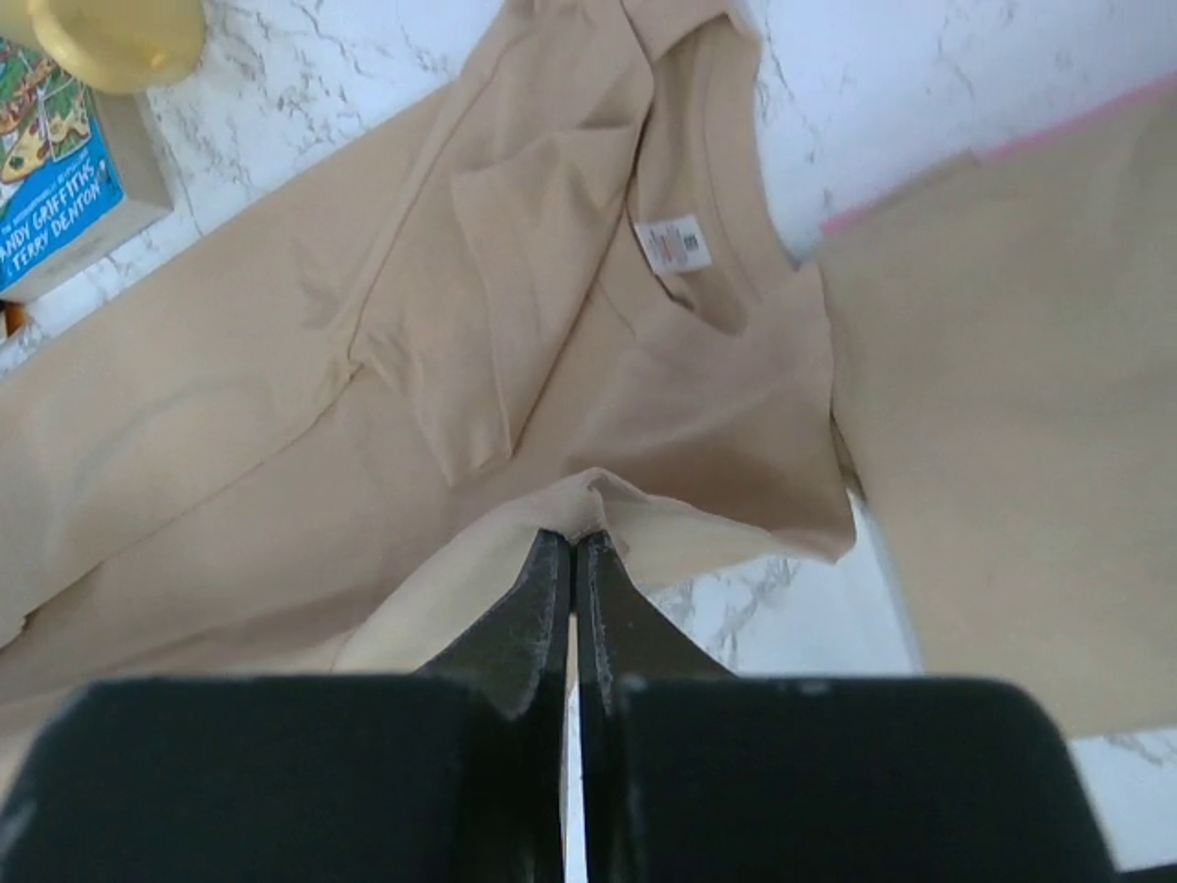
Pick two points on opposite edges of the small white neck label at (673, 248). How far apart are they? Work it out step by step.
Actual size: about 2.3 cm
Edges: (668, 221), (677, 270)
Size in the image = sqrt((677 - 668)^2 + (270 - 221)^2) = 50 px
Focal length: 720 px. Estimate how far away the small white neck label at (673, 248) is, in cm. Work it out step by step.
Depth = focal length * actual size / size in the image = 720 * 2.3 / 50 = 33.1 cm
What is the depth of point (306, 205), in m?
0.388
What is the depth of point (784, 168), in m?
0.319
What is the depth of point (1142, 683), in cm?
25.8
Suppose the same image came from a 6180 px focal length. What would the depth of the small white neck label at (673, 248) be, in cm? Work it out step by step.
Depth = focal length * actual size / size in the image = 6180 * 2.3 / 50 = 284.3 cm
